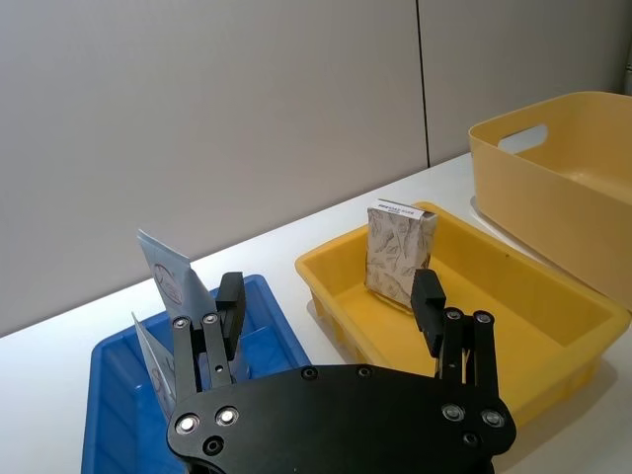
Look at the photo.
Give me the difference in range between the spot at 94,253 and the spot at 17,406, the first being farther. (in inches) 3.9 in
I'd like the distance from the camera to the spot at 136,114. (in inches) 18.1 in
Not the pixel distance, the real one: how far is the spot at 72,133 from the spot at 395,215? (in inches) 14.7 in
